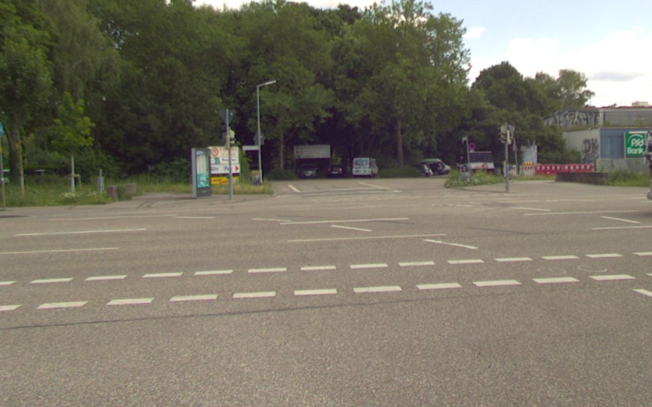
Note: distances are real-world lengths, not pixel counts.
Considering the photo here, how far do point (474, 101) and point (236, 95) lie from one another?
22829 millimetres

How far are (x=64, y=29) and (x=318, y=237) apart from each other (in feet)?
118

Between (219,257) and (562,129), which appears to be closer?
(219,257)

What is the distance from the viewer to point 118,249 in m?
11.7

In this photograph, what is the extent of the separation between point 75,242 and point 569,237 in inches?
370

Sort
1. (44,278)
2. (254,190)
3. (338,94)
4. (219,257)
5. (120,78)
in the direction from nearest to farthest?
(44,278) < (219,257) < (254,190) < (120,78) < (338,94)

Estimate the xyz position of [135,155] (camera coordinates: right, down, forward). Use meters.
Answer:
(-13.52, -3.38, 47.54)

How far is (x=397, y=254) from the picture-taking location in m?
10.1

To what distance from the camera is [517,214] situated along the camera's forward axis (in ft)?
51.3

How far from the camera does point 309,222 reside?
51.0 ft

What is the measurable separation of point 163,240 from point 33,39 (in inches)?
993

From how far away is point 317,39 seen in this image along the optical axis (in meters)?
61.8

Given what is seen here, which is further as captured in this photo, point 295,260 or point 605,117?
point 605,117

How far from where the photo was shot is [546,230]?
40.5 feet

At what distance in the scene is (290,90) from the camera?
68565 mm

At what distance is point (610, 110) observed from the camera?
58724 millimetres

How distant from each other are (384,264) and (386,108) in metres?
60.5

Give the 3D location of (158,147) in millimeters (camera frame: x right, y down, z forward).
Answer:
(-12401, -4104, 49346)

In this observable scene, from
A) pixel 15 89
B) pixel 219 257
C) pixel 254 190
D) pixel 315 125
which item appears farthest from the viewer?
pixel 315 125

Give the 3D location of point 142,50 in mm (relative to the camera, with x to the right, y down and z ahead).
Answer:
(-16576, -13551, 59619)

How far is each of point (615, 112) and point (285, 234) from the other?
2128 inches

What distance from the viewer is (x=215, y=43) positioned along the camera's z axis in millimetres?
56686
